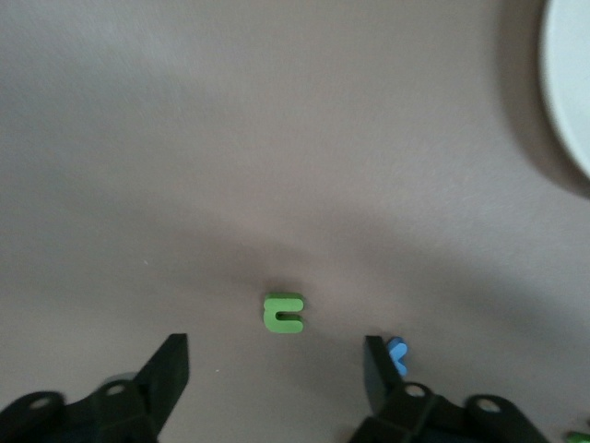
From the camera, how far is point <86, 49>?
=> 19.2 centimeters
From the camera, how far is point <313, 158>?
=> 20.7 centimeters
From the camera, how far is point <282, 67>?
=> 19.6 centimeters
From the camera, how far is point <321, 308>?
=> 22.7 centimeters
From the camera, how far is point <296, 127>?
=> 20.3 centimeters
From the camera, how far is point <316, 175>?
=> 20.9 centimeters
